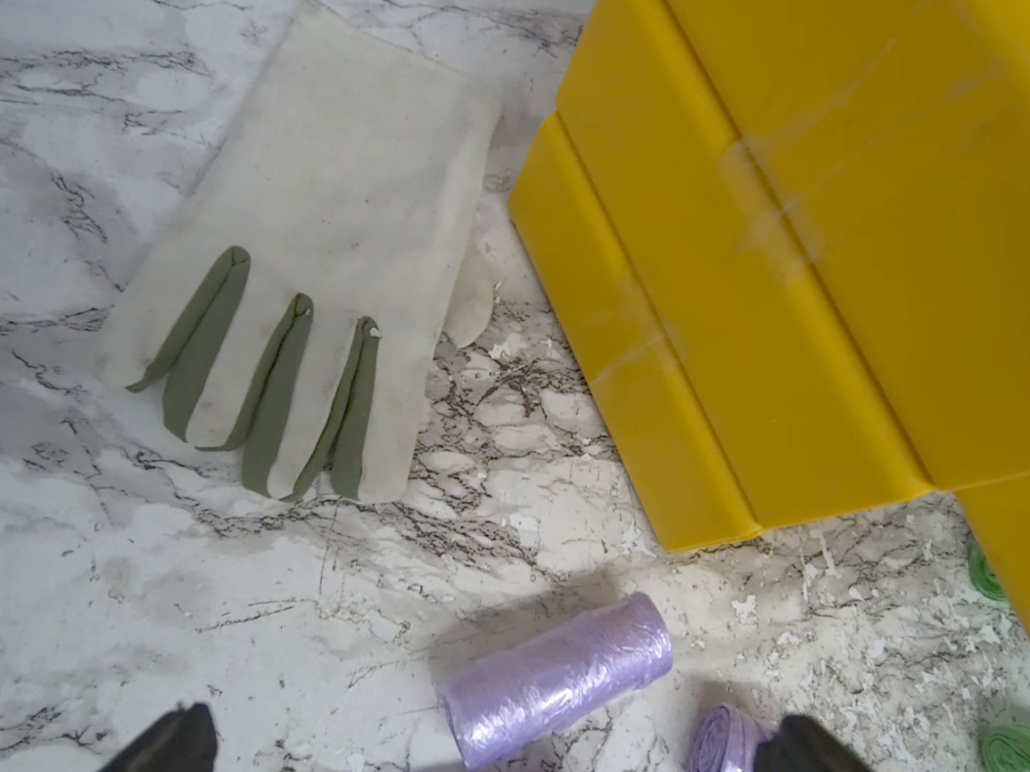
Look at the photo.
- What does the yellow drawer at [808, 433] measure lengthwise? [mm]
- I'd put the yellow drawer at [808, 433] at 197 millimeters.
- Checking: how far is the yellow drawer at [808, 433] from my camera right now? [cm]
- 20.2 centimeters, roughly.
